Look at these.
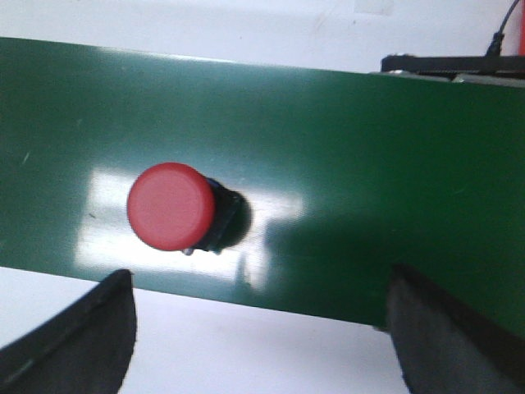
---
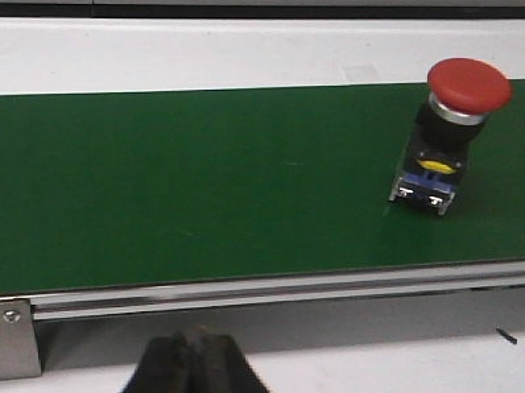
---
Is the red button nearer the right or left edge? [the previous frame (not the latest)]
Left.
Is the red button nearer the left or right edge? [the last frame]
Right.
